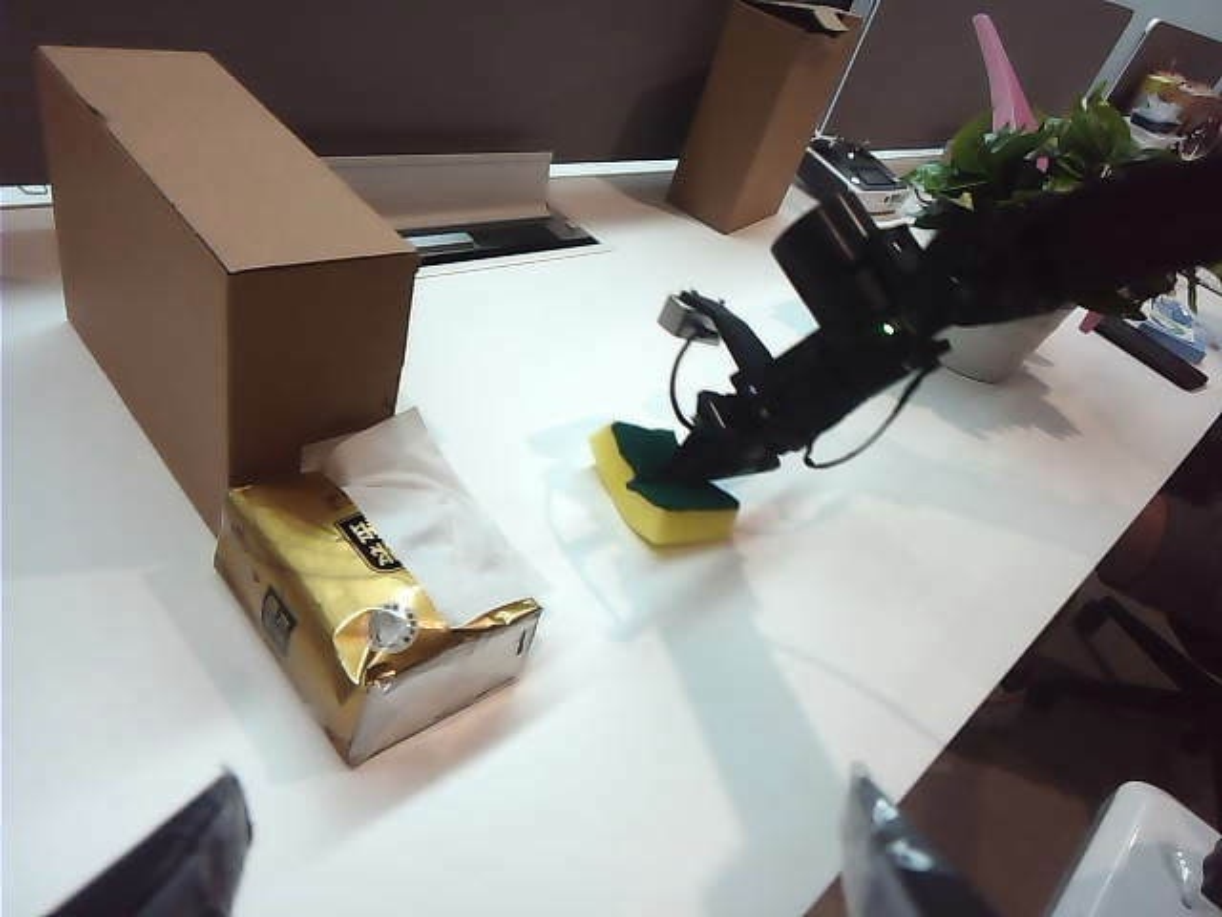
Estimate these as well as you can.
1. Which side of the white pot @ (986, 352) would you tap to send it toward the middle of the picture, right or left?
right
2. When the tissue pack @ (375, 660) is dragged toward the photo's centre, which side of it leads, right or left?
right
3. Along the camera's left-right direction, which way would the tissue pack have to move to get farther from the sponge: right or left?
left
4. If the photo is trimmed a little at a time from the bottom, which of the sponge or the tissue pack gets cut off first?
the tissue pack
